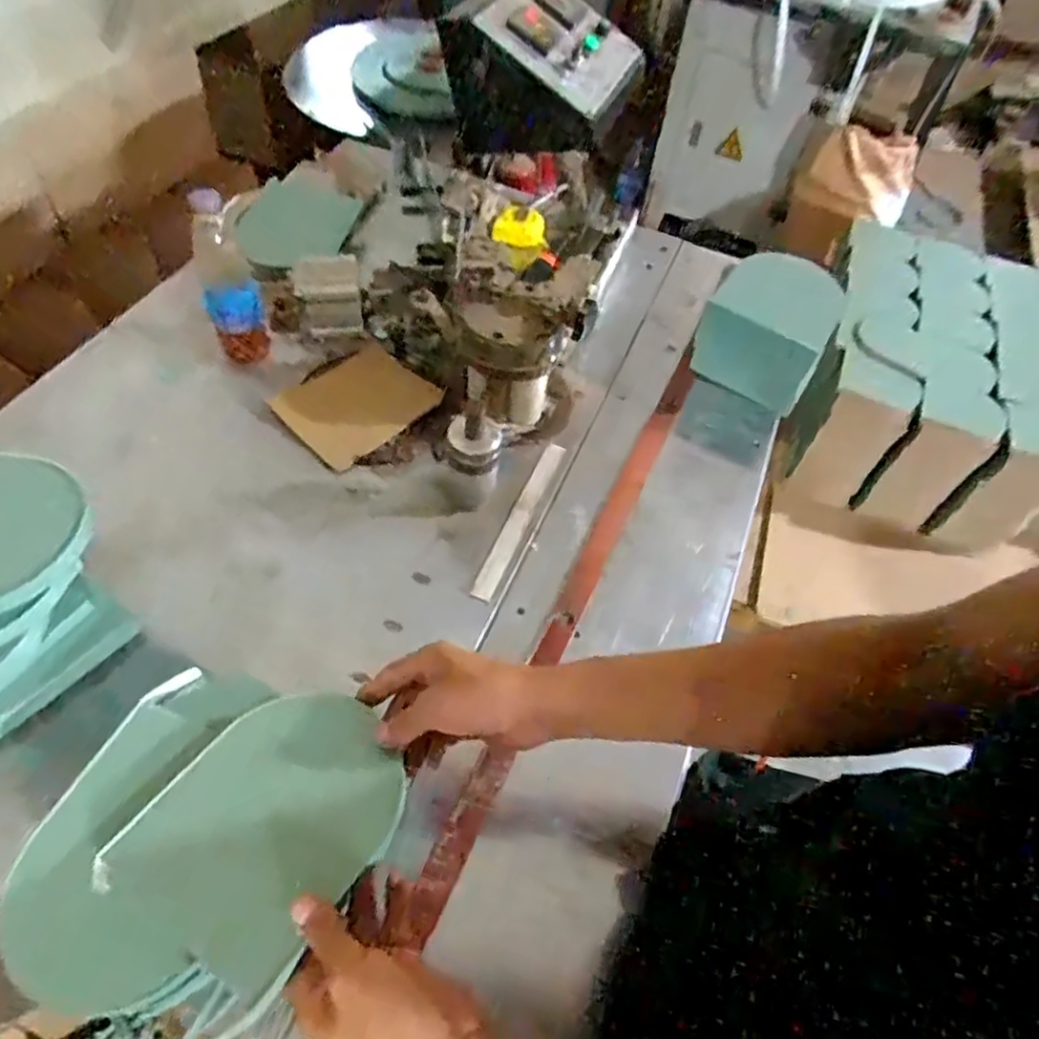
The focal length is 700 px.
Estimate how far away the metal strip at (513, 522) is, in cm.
77.1
